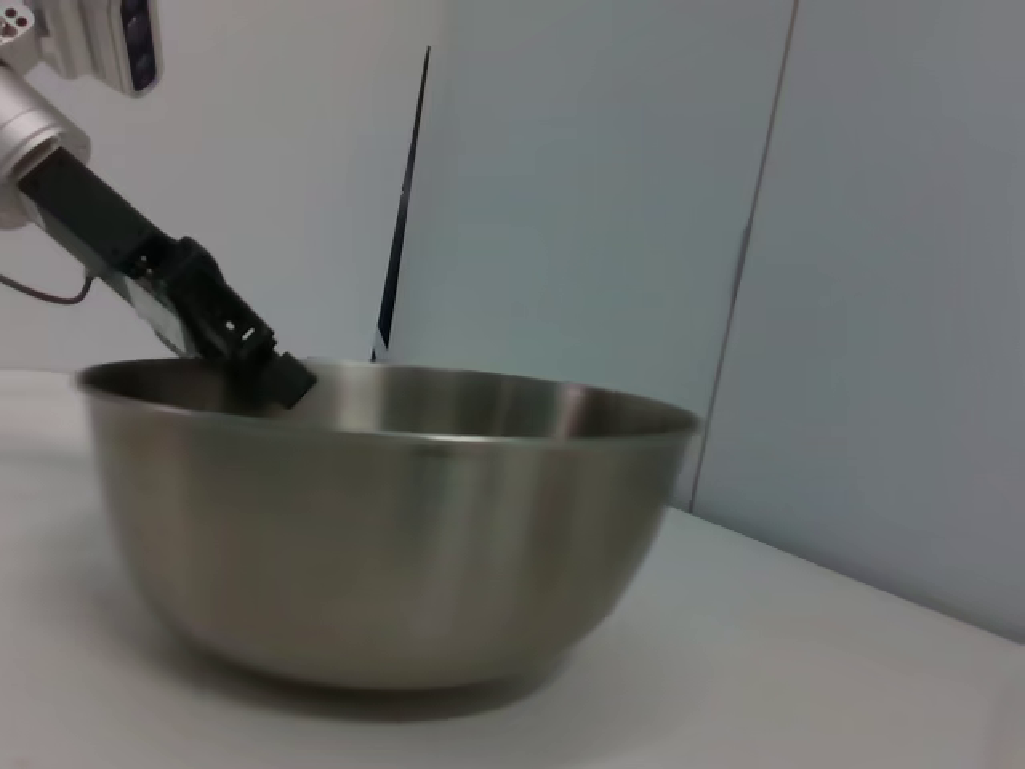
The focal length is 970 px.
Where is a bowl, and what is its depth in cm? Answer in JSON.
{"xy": [385, 545], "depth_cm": 27.7}
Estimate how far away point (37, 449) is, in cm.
53.6
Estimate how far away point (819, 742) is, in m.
0.36
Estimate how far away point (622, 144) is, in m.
0.76
